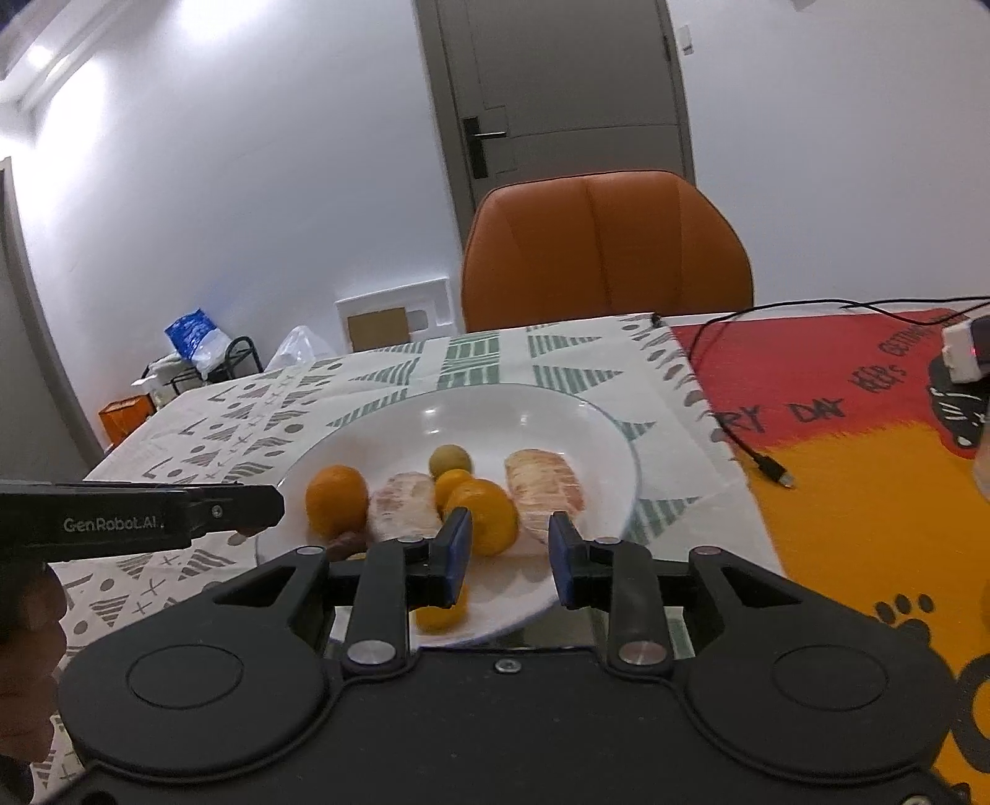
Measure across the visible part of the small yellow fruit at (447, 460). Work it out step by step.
Physical span ≈ 2.5 cm
Edge pixels: (429, 464), (470, 456)
Span in pixels = sqrt((470 - 429)^2 + (464 - 456)^2) = 42 px
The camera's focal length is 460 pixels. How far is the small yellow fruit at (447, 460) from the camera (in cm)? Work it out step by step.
Depth = focal length * physical span / span in pixels = 460 * 2.5 / 42 = 27.4 cm
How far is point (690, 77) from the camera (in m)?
1.195
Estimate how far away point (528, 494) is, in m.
0.229
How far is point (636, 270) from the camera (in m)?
0.732
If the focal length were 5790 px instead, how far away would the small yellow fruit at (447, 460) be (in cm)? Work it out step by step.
Depth = focal length * physical span / span in pixels = 5790 * 2.5 / 42 = 344.6 cm
